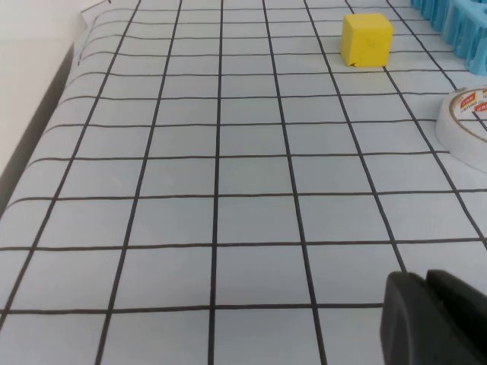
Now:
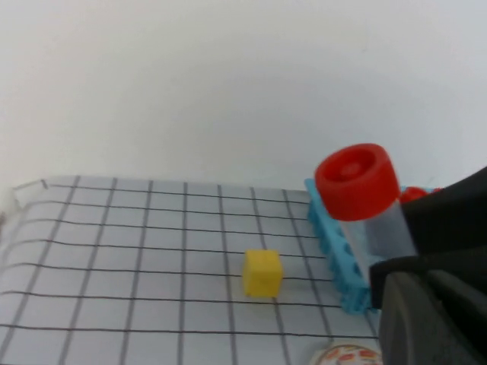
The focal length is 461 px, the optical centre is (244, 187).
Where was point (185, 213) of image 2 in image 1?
[265, 10]
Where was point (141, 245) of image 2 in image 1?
[221, 36]
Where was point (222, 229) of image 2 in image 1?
[310, 19]
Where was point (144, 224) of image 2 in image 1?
[222, 21]
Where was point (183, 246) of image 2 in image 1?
[268, 35]
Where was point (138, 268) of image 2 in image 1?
[220, 52]
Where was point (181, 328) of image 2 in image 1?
[278, 94]
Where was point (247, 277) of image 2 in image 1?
[350, 42]
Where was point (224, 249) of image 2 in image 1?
[316, 34]
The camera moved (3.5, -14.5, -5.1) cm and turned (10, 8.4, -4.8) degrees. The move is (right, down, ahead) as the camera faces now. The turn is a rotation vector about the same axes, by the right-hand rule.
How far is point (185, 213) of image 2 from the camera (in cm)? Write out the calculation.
Match in image 1: (265, 10)
Lens distortion: small
Without the rotation = (265, 10) rotated by (-10, -8.4, 4.8) degrees = (209, 97)
Shift in y = 97 - 213 = -116 px
Pixels from centre = 97 - 187 = -90 px
Depth = (focal length × move down - pixels from centre × move ahead) / shift = (461 × (-14.5) - (-90) × (-5.1)) / (-116) = (-6684.5 - 459) / (-116) = -7143.5 / (-116) = 61.6 cm
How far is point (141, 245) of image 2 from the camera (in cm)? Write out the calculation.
Match in image 1: (221, 36)
Lens distortion: small
Without the rotation = (221, 36) rotated by (-10, -8.4, 4.8) degrees = (164, 115)
Shift in y = 115 - 245 = -130 px
Pixels from centre = 115 - 187 = -72 px
Depth = (focal length × move down - pixels from centre × move ahead) / shift = (461 × (-14.5) - (-72) × (-5.1)) / (-130) = (-6684.5 - 367.2) / (-130) = -7051.7 / (-130) = 54.2 cm
